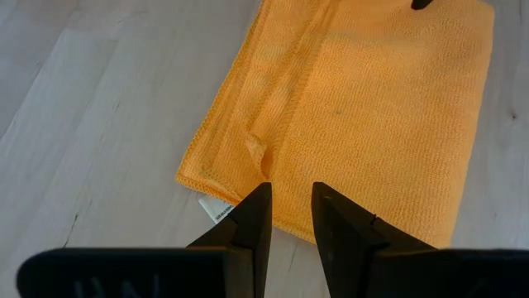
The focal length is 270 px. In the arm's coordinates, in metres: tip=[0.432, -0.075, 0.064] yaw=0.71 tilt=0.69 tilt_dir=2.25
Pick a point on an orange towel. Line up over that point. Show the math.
Orange towel: at (344, 110)
Going straight down, the gripper lands at: (281, 214)
Error right in the picture: about 0.044 m
Error up in the picture: about 0.069 m
Picture right, in the arm's axes = (cos(yaw), sin(yaw)) = (cos(0.71), sin(0.71)) = (0.758, 0.652)
Picture up, in the arm's axes = (-sin(yaw), cos(yaw)) = (-0.652, 0.758)
Move = error right * picture right + error up * picture up = 0.044 * (0.758, 0.652) + 0.069 * (-0.652, 0.758) = (-0.012, 0.081) m
Goal = tip + move = (0.432, -0.075) + (-0.012, 0.081) = (0.420, 0.006) m
Distance to move = sqrt((-0.012)^2 + 0.081^2) = 0.082 m
Lined up to begin with (within 0.02 m)? 0.082 >= 0.02, so no
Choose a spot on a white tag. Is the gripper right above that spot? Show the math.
White tag: at (217, 208)
Going straight down, the gripper lands at: (281, 214)
Error right in the picture: about -0.041 m
Error up in the picture: about 0.005 m
Picture right, in the arm's axes = (cos(yaw), sin(yaw)) = (cos(0.71), sin(0.71)) = (0.758, 0.652)
Picture up, in the arm's axes = (-sin(yaw), cos(yaw)) = (-0.652, 0.758)
Move = error right * picture right + error up * picture up = -0.041 * (0.758, 0.652) + 0.005 * (-0.652, 0.758) = (-0.034, -0.023) m
Goal = tip + move = (0.432, -0.075) + (-0.034, -0.023) = (0.398, -0.098) m
Distance to move = sqrt((-0.034)^2 + (-0.023)^2) = 0.041 m
Lined up (within 0.02 m)? 0.041 >= 0.02, so no
